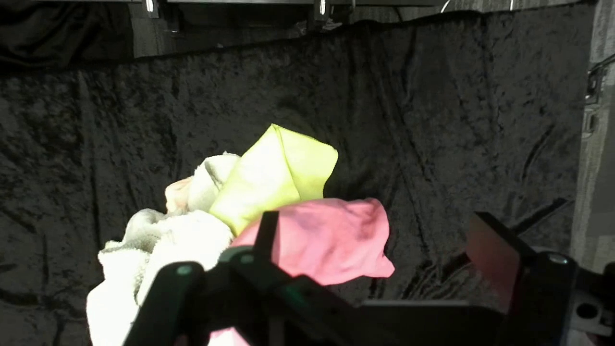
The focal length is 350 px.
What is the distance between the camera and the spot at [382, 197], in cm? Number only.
50.7
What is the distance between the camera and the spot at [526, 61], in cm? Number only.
46.7
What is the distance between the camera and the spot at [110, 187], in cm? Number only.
47.8
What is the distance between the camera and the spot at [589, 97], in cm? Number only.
50.0
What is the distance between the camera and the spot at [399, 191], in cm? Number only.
50.6
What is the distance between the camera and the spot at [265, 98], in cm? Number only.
46.0
